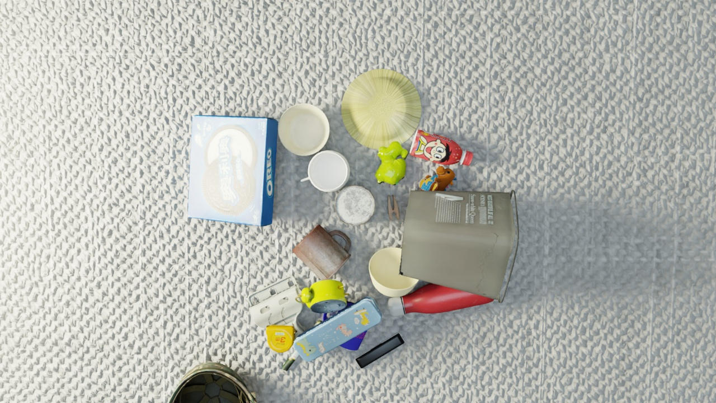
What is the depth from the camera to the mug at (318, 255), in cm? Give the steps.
Opposite edges: (309, 269), (345, 233)
Actual size across the line of sight ≈ 11.5 cm
Apparent size = √((345 − 309)² + (269 − 233)²) = 51 px
Focal length ≈ 510 px
Depth = focal length × actual size ÷ apparent size = 510 × 11.5 ÷ 51 = 115.0 cm
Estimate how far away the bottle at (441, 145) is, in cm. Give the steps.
Opposite edges: (412, 141), (472, 160)
Actual size across the line of sight ≈ 14.1 cm
Apparent size = √((472 − 412)² + (160 − 141)²) = 63 px
Depth = focal length × actual size ÷ apparent size = 510 × 14.1 ÷ 63 = 114.1 cm
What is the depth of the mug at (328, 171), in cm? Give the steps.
Opposite edges: (309, 162), (347, 180)
Actual size across the line of sight ≈ 9.7 cm
Apparent size = √((347 − 309)² + (180 − 162)²) = 42 px
Depth = focal length × actual size ÷ apparent size = 510 × 9.7 ÷ 42 = 117.8 cm
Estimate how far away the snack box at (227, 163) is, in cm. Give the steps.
Opposite edges: (233, 116), (233, 223)
Actual size across the line of sight ≈ 23.9 cm
Apparent size = 223 − 116 = 107 px
Depth = focal length × actual size ÷ apparent size = 510 × 23.9 ÷ 107 = 113.9 cm
